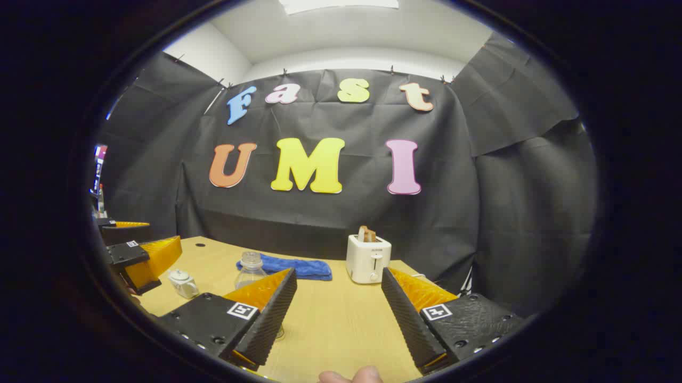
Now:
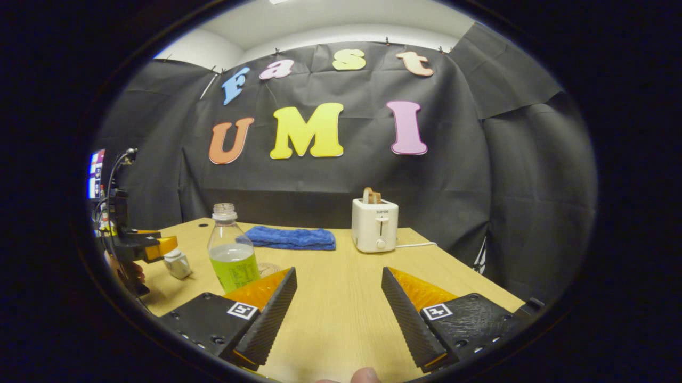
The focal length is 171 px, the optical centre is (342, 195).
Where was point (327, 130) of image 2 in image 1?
[328, 166]
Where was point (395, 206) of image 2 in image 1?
[389, 245]
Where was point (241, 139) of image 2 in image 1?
[243, 164]
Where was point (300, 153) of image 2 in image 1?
[301, 187]
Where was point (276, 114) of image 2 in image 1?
[279, 143]
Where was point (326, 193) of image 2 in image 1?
[323, 227]
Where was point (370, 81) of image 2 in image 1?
[372, 115]
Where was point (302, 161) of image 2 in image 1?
[302, 195]
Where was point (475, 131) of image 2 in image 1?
[467, 169]
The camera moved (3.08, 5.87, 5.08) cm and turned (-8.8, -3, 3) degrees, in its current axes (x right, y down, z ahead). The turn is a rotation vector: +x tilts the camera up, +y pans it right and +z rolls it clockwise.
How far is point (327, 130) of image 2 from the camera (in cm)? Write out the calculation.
In image 1: (328, 166)
Lens distortion: too large to triangulate
Estimated depth ≈ 74.6 cm
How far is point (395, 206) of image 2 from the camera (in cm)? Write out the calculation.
In image 1: (389, 245)
Lens distortion: too large to triangulate
Estimated depth ≈ 48.0 cm
